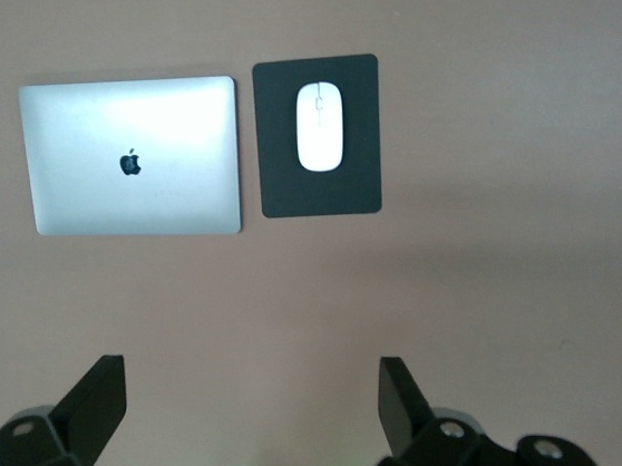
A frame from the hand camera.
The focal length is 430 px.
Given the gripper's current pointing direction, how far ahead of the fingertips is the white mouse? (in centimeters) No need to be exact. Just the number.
41

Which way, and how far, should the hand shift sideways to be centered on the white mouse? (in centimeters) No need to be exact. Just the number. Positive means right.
6

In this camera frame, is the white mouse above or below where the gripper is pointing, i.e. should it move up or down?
up

